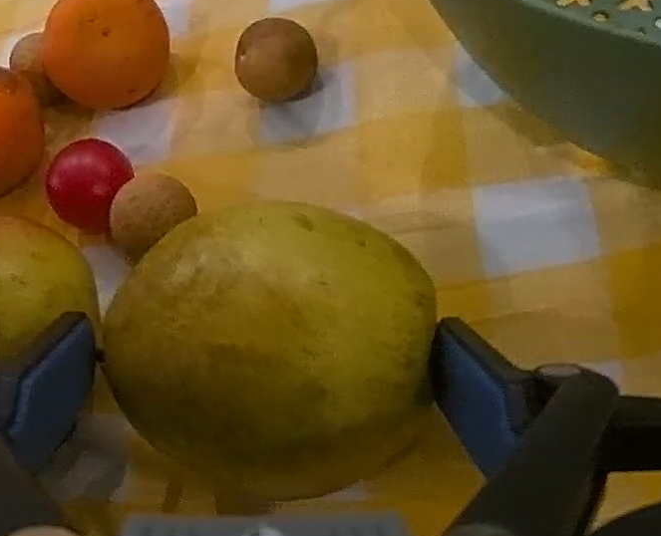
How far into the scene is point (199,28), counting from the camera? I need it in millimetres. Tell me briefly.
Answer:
About 263 mm from the camera.
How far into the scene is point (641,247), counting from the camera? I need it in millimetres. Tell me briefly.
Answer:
About 179 mm from the camera.
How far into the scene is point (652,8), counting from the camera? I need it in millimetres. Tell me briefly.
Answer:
About 214 mm from the camera.
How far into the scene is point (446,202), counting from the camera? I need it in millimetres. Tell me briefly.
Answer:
About 200 mm from the camera.
